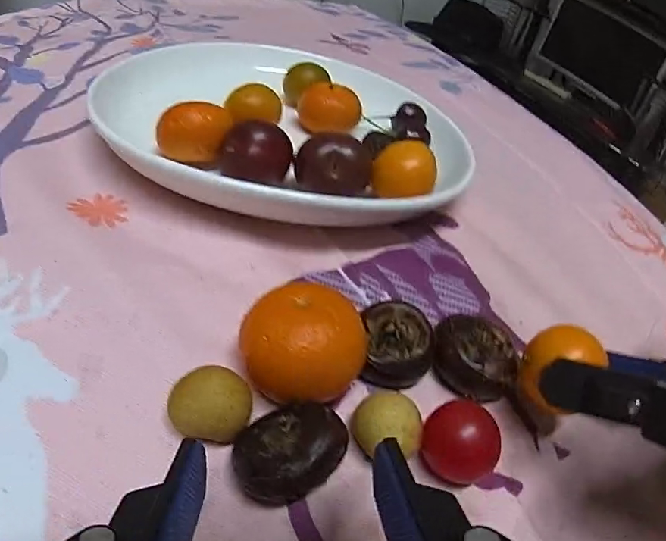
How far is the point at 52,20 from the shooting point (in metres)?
0.432

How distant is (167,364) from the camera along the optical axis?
16.4 centimetres

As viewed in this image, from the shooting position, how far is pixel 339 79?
0.390 meters

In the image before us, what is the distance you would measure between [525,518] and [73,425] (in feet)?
0.563

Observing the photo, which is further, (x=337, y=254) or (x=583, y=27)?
(x=583, y=27)

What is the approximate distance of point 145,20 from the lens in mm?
461

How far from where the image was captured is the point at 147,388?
6.06 inches

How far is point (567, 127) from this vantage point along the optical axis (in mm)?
990

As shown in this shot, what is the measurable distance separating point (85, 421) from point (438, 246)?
204mm

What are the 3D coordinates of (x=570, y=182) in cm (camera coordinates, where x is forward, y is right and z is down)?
(39.6, 22.4, -8.8)

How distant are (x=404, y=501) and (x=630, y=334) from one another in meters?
0.251

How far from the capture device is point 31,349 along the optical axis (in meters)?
0.149

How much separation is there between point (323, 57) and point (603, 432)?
362 mm

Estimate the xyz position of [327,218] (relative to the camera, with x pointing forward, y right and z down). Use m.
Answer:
(0.217, -0.002, -0.024)

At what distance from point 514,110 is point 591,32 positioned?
3.746ft

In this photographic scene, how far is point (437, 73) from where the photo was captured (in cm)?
51.7

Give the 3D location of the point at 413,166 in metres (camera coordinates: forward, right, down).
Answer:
(0.241, 0.043, -0.055)

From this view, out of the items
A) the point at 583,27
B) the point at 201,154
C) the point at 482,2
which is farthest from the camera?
the point at 482,2

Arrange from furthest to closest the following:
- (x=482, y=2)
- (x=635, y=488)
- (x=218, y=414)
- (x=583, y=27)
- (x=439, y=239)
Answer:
(x=482, y=2)
(x=583, y=27)
(x=439, y=239)
(x=635, y=488)
(x=218, y=414)

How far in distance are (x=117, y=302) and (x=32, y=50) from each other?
368mm

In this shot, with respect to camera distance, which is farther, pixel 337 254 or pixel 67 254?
pixel 337 254

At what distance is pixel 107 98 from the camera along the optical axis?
0.260 meters

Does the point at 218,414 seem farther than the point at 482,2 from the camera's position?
No
